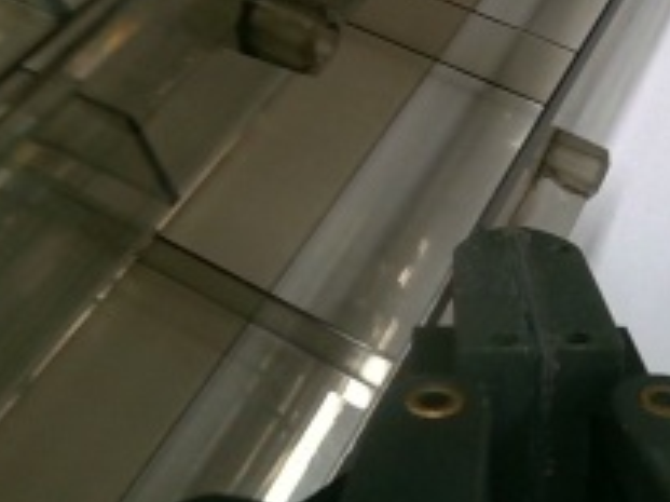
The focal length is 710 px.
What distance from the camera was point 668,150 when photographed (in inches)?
5.67

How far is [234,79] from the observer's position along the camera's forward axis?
97 mm

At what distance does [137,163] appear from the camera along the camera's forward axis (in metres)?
0.089

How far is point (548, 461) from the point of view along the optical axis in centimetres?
6.9

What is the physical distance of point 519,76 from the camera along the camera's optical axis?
6.13 inches

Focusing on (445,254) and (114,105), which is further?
(445,254)

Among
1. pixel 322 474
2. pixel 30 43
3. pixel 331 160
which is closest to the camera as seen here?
pixel 30 43

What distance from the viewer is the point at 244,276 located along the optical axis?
0.136m

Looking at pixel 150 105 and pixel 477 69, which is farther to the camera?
pixel 477 69

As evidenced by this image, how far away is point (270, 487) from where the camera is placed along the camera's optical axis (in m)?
0.118

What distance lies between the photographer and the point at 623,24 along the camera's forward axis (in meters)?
0.162

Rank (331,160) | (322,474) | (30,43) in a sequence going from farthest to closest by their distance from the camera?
(331,160), (322,474), (30,43)

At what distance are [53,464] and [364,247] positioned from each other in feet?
0.210

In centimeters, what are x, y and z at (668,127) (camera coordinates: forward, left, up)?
(14.7, -7.4, 2.7)

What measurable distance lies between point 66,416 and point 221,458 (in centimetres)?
2.7

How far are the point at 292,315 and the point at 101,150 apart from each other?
57 mm

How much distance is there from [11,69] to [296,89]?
92 millimetres

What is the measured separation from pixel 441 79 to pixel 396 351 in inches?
2.57

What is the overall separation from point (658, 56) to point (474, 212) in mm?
64

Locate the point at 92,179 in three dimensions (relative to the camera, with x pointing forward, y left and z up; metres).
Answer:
(0.084, 0.027, 0.008)

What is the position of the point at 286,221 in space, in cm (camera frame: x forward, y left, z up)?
(14.1, 0.9, 0.6)

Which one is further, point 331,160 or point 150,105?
point 331,160

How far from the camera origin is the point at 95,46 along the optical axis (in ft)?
0.247
